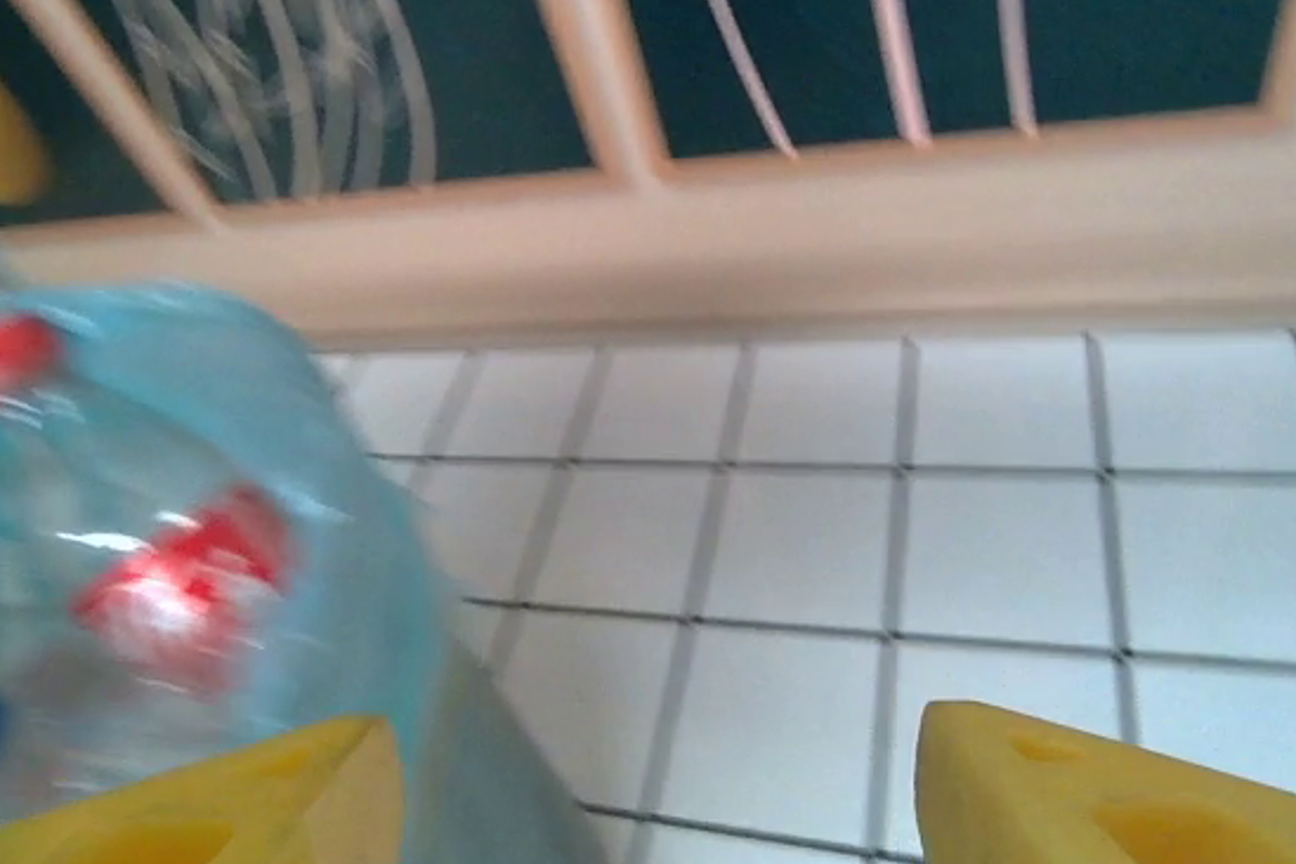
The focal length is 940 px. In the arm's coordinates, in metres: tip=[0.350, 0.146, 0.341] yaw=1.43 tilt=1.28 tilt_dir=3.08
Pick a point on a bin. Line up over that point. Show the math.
Bin: at (350, 546)
Spot straight below the gripper: below the image
Gap right in the image: about -0.080 m
Gap up in the image: about 0.083 m
Image right, in the arm's axes = (cos(yaw), sin(yaw)) = (cos(1.43), sin(1.43)) = (0.140, 0.990)
Image up, in the arm's axes = (-sin(yaw), cos(yaw)) = (-0.990, 0.140)
Move = gap right * image right + gap up * image up = -0.080 * (0.140, 0.990) + 0.083 * (-0.990, 0.140) = (-0.093, -0.068) m
New position = tip + move = (0.350, 0.146) + (-0.093, -0.068) = (0.257, 0.078) m
Length of the move = sqrt((-0.093)^2 + (-0.068)^2) = 0.115 m
Lined up to begin with (within 0.02 m)? 0.115 >= 0.02, so no
